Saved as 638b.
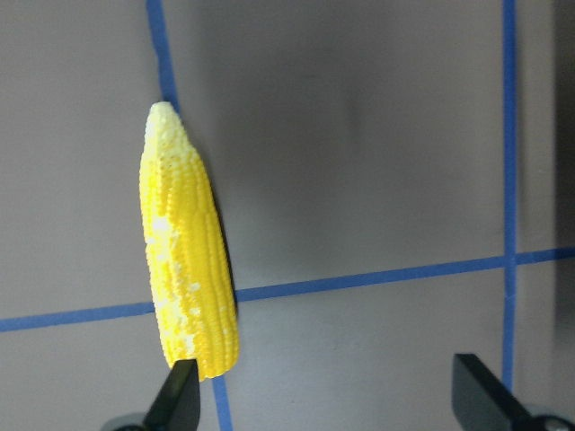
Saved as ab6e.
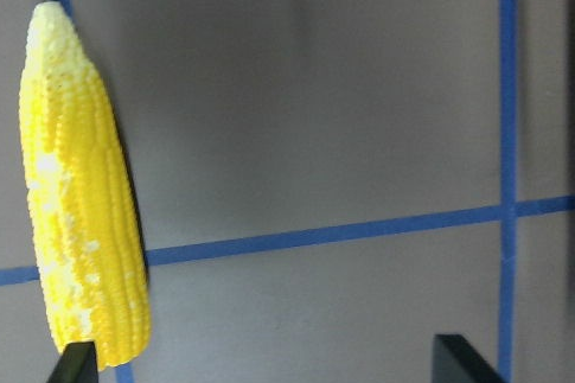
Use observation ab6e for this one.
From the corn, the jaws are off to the right as seen in the photo.
